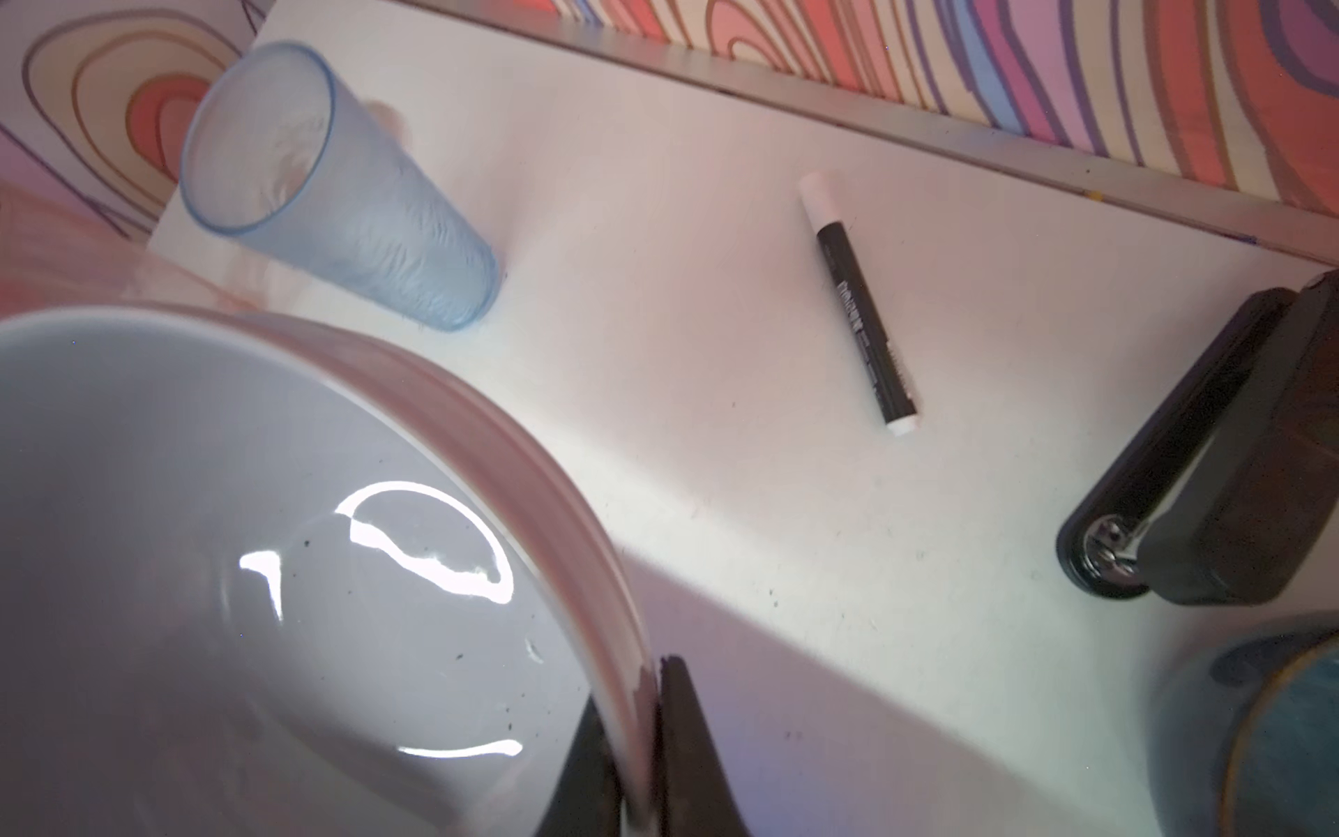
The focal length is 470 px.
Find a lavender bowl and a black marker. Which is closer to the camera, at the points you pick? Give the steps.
Lavender bowl: at (254, 580), depth ≈ 12.0 cm
Black marker: at (861, 305), depth ≈ 24.6 cm
Depths: 12.0 < 24.6
Answer: lavender bowl
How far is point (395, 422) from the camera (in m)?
0.063
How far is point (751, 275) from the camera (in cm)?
27.9
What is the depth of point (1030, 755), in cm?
21.1
